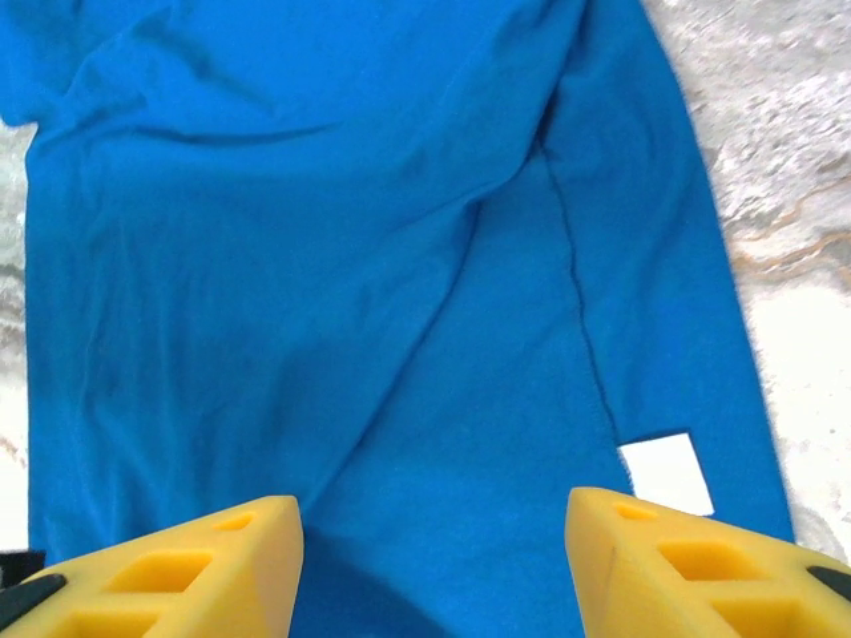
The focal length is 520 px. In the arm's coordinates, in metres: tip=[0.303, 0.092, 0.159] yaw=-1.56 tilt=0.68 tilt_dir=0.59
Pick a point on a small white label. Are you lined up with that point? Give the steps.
Small white label: at (668, 471)
Where the gripper would land if it went straight down: (563, 433)
Offset right in the picture ≈ 0.040 m
Offset up in the picture ≈ -0.013 m
Picture right, in the arm's axes = (cos(yaw), sin(yaw)) = (cos(-1.56), sin(-1.56)) = (0.011, -1.000)
Picture up, in the arm's axes = (-sin(yaw), cos(yaw)) = (1.000, 0.011)
Move = offset right · picture right + offset up · picture up = 0.040 · (0.011, -1.000) + (-0.013) · (1.000, 0.011) = (-0.013, -0.040) m
Target = tip + move = (0.303, 0.092) + (-0.013, -0.040) = (0.290, 0.052) m
Distance to move = √((-0.013)² + (-0.040)²) = 0.042 m
Lined up (within 0.02 m)? 0.042 ≥ 0.02, so no
